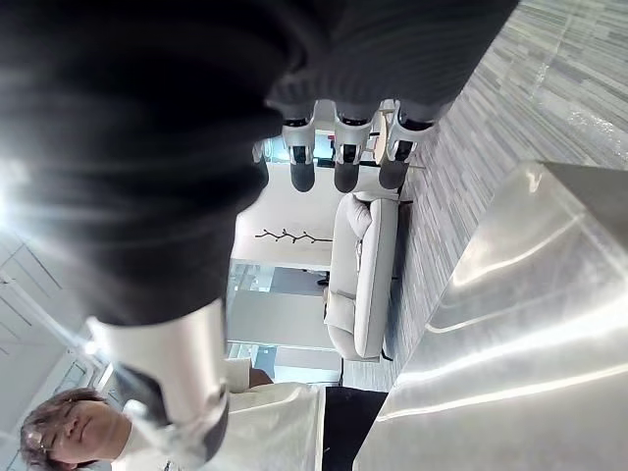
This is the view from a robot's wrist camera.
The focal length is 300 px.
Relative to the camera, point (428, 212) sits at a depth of 73in.
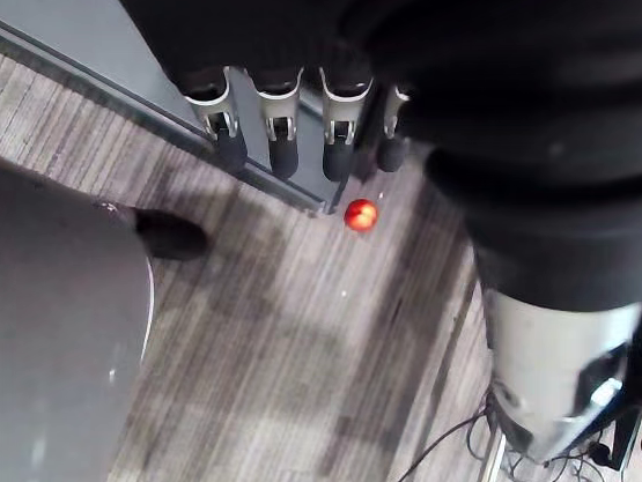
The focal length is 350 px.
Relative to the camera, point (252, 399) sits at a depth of 24in.
